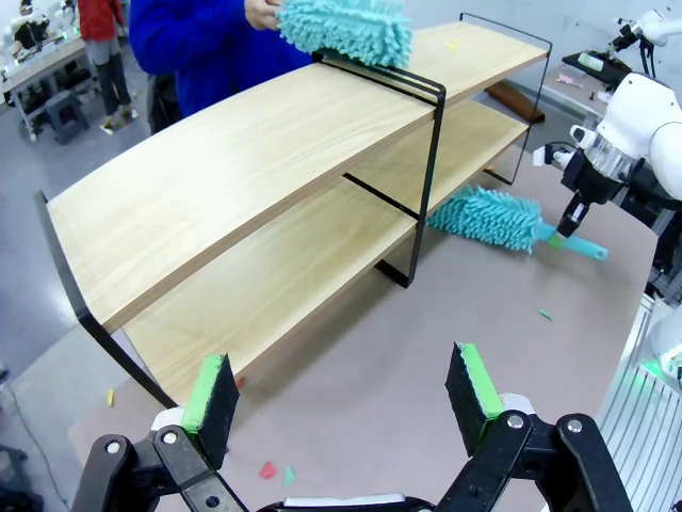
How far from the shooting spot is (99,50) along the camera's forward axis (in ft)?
7.218

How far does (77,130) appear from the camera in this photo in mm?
2886

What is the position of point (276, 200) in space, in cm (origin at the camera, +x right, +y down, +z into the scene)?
(-5.2, -4.9, 30.5)

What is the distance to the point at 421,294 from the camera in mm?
656

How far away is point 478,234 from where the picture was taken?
28.11 inches

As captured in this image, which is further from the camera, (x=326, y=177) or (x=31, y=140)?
(x=31, y=140)

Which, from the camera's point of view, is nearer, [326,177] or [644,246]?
[326,177]

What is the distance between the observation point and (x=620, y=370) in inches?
26.71

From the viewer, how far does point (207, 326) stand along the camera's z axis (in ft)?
1.440

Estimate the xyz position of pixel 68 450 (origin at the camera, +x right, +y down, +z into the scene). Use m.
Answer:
(-1.156, 0.802, 1.207)

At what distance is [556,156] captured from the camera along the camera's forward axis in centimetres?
55.7

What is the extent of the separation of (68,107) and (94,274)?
3729 mm

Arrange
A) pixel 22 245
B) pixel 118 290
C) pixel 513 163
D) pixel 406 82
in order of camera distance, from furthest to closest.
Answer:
pixel 22 245 > pixel 513 163 > pixel 406 82 > pixel 118 290

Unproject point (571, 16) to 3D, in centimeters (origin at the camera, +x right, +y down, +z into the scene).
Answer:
(170.0, -180.3, 206.5)

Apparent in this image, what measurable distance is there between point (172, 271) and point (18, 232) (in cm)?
282.8

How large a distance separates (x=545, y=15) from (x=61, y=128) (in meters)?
4.160

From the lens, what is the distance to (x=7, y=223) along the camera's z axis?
6.933 feet

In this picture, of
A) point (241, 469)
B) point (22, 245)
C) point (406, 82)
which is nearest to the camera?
point (406, 82)

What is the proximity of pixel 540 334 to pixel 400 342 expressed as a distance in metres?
0.250

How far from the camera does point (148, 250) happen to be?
0.896 feet

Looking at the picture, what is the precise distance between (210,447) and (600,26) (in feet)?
10.467

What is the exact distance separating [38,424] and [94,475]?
190.5 cm
